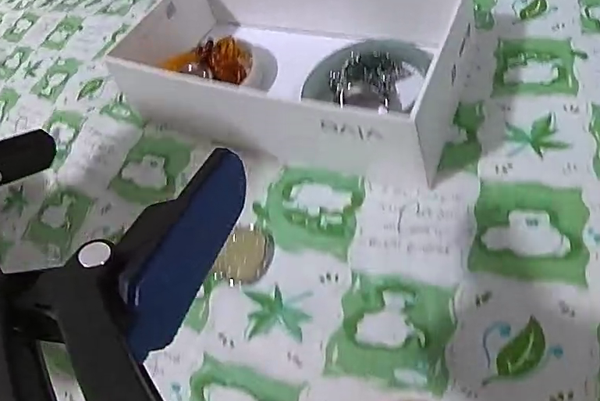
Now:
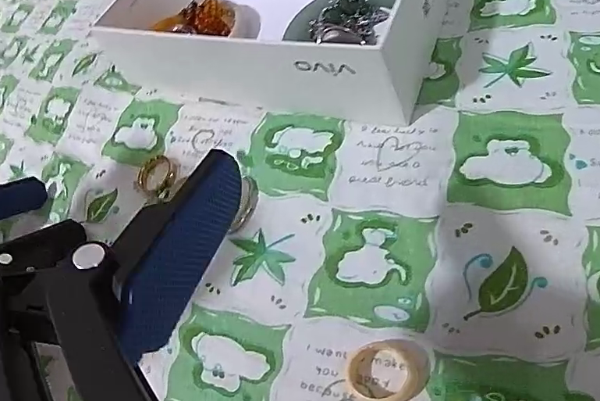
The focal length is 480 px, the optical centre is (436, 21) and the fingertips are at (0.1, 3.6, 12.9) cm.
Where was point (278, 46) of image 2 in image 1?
[301, 104]
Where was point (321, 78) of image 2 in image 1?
[346, 139]
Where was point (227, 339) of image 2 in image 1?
[241, 391]
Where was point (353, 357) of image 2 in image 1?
out of view
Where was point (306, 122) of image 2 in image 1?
[324, 178]
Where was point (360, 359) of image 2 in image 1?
out of view
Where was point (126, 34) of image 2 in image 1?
[138, 70]
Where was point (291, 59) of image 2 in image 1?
[316, 118]
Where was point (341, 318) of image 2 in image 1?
[359, 378]
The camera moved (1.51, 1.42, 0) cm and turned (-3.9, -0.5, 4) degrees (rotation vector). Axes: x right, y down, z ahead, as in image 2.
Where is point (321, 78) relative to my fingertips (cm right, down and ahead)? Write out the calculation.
In image 1: (346, 139)
Lens distortion: small
Without the rotation = (346, 139) rotated by (3.9, 0.5, -4) degrees = (359, 110)
Disparity in x = 359 - 321 = 38 px
Pixels from centre = 359 - 436 = -77 px
Depth = (focal length * move right - pixels from centre * move ahead) / disparity = (480 * 1.51 - (-77) * 0) / 38 = (724.8 - 0) / 38 = 724.8 / 38 = 19.1 cm
Right of the camera = (x - centre x) * depth / focal length = (321 - 436) * 19.1 / 480 = -4.6 cm
Down from the camera = (y - centre y) * depth / focal length = (78 - 21) * 19.1 / 480 = 2.3 cm
From the fingertips = (right, down, depth) - fingertips = (-4.6, 2.3, 19.1) - (0.1, 3.6, 12.9) = (-4.7, -1.3, 6.2) cm
Between the fingers? no
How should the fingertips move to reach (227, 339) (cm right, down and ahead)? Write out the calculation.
In image 1: (241, 391)
Lens distortion: large, but it has little effect on this depth
Without the rotation = (241, 391) rotated by (3.9, 0.5, -4) degrees = (279, 352)
Disparity in x = 279 - 227 = 52 px
Pixels from centre = 279 - 436 = -157 px
Depth = (focal length * move right - pixels from centre * move ahead) / disparity = (480 * 1.51 - (-157) * 0) / 52 = (724.8 - 0) / 52 = 724.8 / 52 = 13.9 cm
Right of the camera ≈ -7.9 cm
Down from the camera ≈ 12.0 cm
From the fingertips = (right, down, depth) - fingertips = (-7.9, 12.0, 13.9) - (0.1, 3.6, 12.9) = (-8.0, 8.4, 1.0) cm
Between the fingers? no
